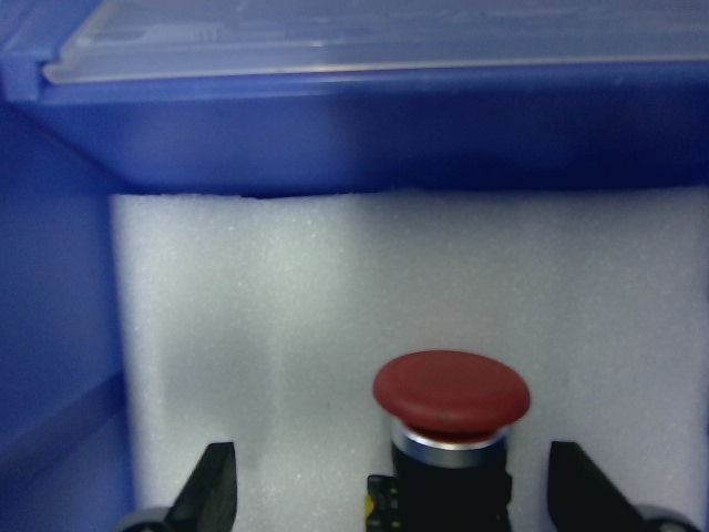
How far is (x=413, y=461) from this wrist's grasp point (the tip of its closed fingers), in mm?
39

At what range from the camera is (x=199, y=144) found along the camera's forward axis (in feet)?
0.41

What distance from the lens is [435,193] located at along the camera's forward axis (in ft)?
0.47

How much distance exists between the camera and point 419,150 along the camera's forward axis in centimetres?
12.8

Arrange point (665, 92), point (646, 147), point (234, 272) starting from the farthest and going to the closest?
1. point (234, 272)
2. point (646, 147)
3. point (665, 92)

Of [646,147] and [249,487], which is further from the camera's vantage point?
[249,487]

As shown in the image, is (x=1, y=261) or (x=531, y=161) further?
(x=531, y=161)

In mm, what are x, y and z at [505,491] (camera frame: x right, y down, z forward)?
(36, 55, 126)

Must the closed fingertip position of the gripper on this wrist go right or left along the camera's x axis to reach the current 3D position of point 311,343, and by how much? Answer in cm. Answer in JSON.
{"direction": "left", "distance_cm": 2.6}

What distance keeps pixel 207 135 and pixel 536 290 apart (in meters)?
0.10

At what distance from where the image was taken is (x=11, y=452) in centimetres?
11.1

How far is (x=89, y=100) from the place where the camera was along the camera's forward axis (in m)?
0.11

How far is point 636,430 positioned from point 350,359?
0.281 feet

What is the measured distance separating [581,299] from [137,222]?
128mm

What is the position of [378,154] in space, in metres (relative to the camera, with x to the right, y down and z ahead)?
(0.005, -0.029, 0.130)

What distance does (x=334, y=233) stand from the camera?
0.479 feet

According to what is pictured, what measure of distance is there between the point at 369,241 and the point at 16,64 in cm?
9.2

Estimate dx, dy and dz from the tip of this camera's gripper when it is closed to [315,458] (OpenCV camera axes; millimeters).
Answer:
(-25, 0, -5)

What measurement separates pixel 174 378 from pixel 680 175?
0.15 meters

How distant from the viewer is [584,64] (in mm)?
104

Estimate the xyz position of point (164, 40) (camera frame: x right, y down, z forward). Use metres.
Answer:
(-0.043, -0.051, 0.114)

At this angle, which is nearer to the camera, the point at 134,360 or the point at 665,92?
the point at 665,92

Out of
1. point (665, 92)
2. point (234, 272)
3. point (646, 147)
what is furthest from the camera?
point (234, 272)

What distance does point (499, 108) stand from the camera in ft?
0.37

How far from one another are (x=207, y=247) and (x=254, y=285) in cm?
1.7

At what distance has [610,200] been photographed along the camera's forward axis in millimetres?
141
